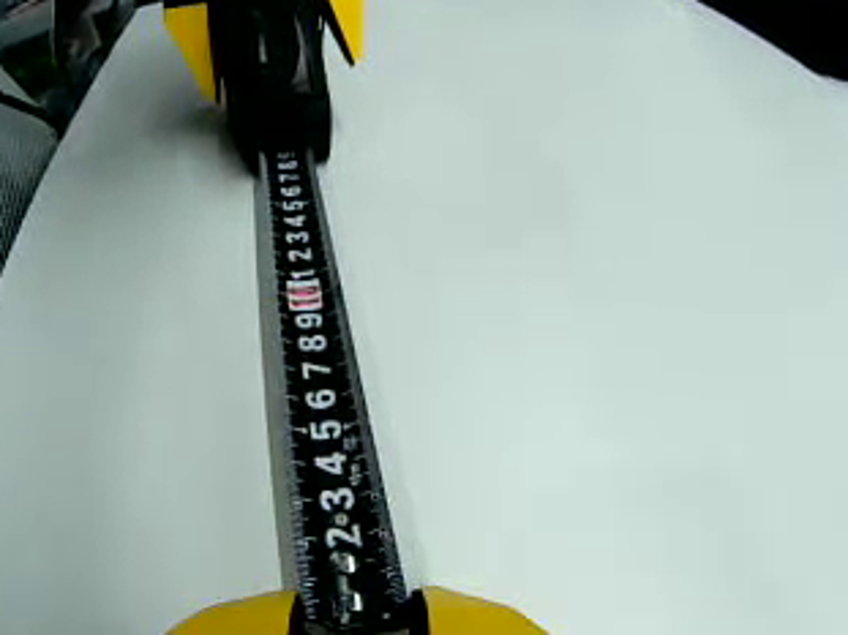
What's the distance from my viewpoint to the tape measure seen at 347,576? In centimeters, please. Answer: about 11.8 cm
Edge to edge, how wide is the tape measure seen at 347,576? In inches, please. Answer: about 0.9 in
